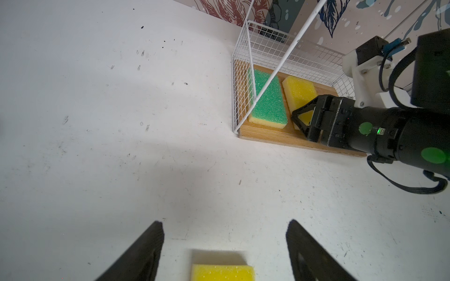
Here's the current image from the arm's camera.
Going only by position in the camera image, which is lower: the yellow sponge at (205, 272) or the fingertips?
In the camera image, the yellow sponge at (205, 272) appears lower than the fingertips.

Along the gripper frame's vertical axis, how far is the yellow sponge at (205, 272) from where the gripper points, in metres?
For the arm to point straight at the yellow sponge at (205, 272), its up/down shift in gripper coordinates is 0.103 metres down.

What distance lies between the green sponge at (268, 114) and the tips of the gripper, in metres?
The distance from the fingertips to the green sponge at (268, 114) is 0.217 metres.

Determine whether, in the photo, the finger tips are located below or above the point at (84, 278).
The finger tips appear above the point at (84, 278) in the photo.

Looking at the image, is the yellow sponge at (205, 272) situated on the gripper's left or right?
Relative to my fingers, the yellow sponge at (205, 272) is on my left.

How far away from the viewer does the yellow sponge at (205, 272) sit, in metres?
The yellow sponge at (205, 272) appears at a camera distance of 0.164 metres.

